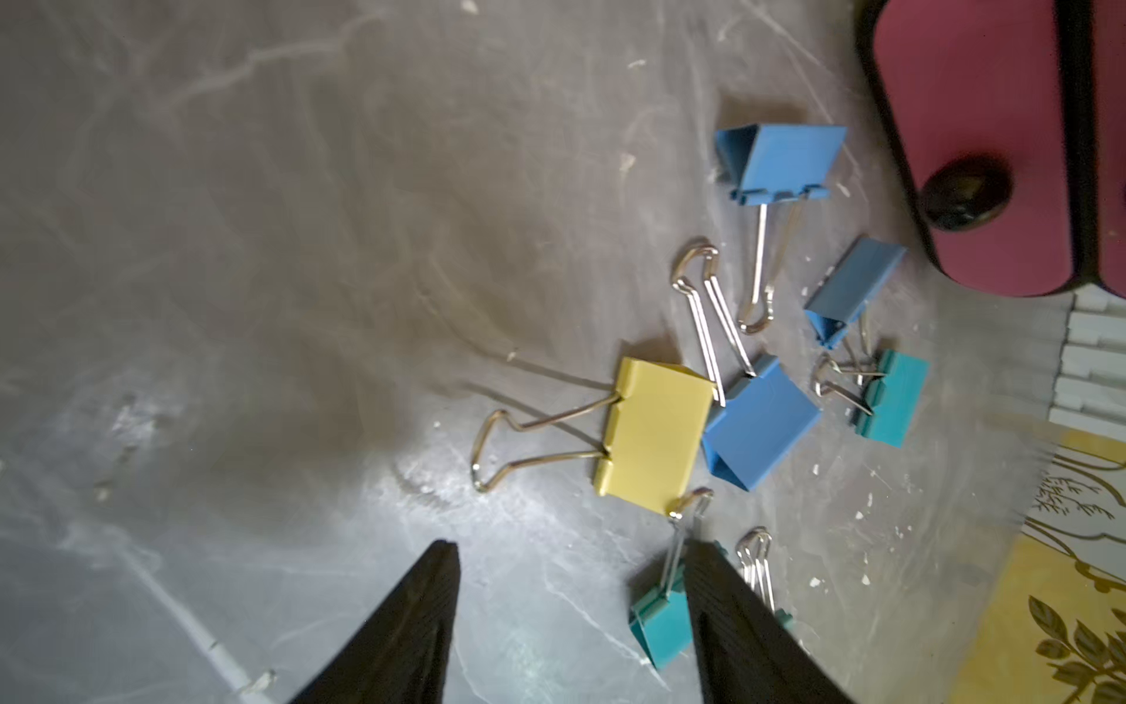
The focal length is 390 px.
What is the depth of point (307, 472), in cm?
10.8
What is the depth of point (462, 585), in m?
0.138
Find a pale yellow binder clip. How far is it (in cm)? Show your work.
Location: (658, 402)
Endpoints: (489, 417), (699, 442)
Apparent span = √((699 - 489)² + (442 - 417)²) = 211 px
True span ≈ 7.7 cm
Distance = focal length · true span / apparent span = 390 · 7.7 / 211 = 14.2 cm
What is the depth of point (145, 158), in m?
0.082
